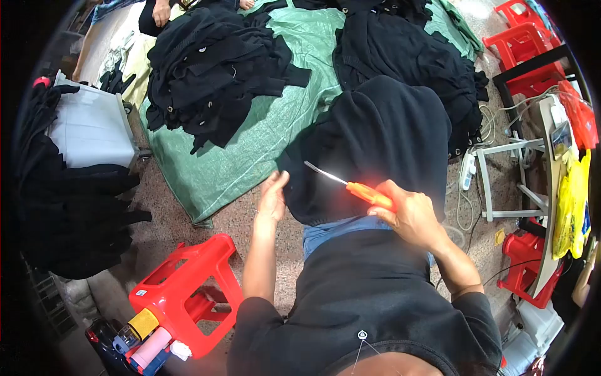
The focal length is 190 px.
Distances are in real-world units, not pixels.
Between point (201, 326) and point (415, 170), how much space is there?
1.49 meters

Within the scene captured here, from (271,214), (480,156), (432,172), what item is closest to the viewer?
(432,172)

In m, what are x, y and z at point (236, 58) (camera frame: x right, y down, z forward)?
(-0.254, -0.464, 0.515)

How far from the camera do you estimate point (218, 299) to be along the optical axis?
89.4 cm

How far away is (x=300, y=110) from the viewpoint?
72.7cm

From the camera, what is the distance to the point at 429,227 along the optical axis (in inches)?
10.05

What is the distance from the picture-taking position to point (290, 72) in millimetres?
688

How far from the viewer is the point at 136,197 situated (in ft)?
2.88

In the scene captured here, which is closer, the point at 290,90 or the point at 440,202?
the point at 440,202

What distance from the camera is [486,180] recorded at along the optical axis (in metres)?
0.60

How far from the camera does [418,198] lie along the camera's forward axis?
0.907 ft

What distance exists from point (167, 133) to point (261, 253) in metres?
0.86

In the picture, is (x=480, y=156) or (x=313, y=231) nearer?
(x=313, y=231)

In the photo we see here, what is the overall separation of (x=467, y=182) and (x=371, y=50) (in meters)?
0.69

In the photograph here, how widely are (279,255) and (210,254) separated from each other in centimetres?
30.6

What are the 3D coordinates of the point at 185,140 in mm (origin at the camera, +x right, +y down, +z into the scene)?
(-608, -250, 779)

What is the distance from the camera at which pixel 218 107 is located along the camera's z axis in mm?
614

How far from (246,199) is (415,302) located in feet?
2.44

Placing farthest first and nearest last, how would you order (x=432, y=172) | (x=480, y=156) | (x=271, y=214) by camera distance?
1. (x=480, y=156)
2. (x=271, y=214)
3. (x=432, y=172)

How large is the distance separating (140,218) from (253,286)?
1.03 meters

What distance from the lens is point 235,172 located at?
2.589 feet

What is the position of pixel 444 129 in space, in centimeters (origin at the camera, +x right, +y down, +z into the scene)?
(30.1, -13.8, 33.5)
